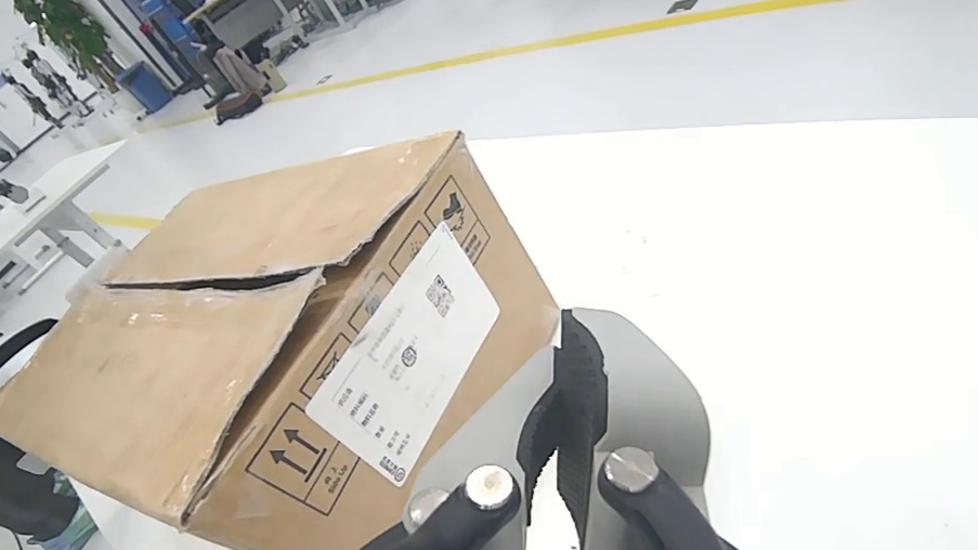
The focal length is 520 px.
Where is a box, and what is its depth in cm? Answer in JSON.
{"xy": [174, 388], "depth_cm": 23.9}
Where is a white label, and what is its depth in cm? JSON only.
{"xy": [386, 395], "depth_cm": 26.6}
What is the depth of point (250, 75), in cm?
393.3
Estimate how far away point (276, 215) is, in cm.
31.8
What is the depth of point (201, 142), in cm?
389.8
